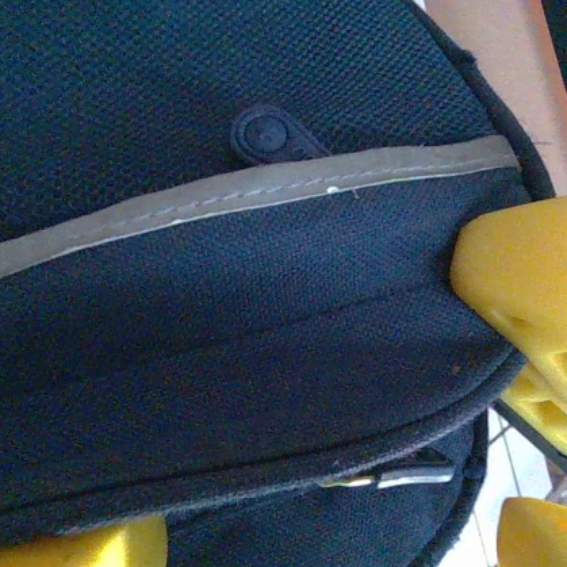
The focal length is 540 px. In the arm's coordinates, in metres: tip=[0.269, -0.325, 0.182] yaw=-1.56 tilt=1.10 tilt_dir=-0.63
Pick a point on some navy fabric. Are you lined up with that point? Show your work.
Navy fabric: at (39, 114)
Going straight down, the gripper lands at: (230, 521)
Offset right in the picture ~ -0.053 m
Offset up in the picture ~ 0.063 m
Picture right, in the arm's axes = (cos(yaw), sin(yaw)) = (cos(-1.56), sin(-1.56)) = (0.011, -1.000)
Picture up, in the arm's axes = (-sin(yaw), cos(yaw)) = (1.000, 0.011)
Move = offset right * picture right + offset up * picture up = -0.053 * (0.011, -1.000) + 0.063 * (1.000, 0.011) = (0.062, 0.054) m
New position = tip + move = (0.269, -0.325) + (0.062, 0.054) = (0.331, -0.271) m
Length of the move = sqrt(0.062**2 + 0.054**2) = 0.082 m
Lined up (within 0.02 m)? 0.082 >= 0.02, so no
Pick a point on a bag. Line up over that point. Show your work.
Bag: at (180, 217)
Going straight down, the gripper lands at: (230, 521)
Offset right in the picture ~ -0.033 m
Offset up in the picture ~ 0.047 m
Picture right, in the arm's axes = (cos(yaw), sin(yaw)) = (cos(-1.56), sin(-1.56)) = (0.011, -1.000)
Picture up, in the arm's axes = (-sin(yaw), cos(yaw)) = (1.000, 0.011)
Move = offset right * picture right + offset up * picture up = -0.033 * (0.011, -1.000) + 0.047 * (1.000, 0.011) = (0.047, 0.034) m
New position = tip + move = (0.269, -0.325) + (0.047, 0.034) = (0.316, -0.291) m
Length of the move = sqrt(0.047**2 + 0.034**2) = 0.058 m
Already lined up (within 0.02 m)? 0.058 >= 0.02, so no
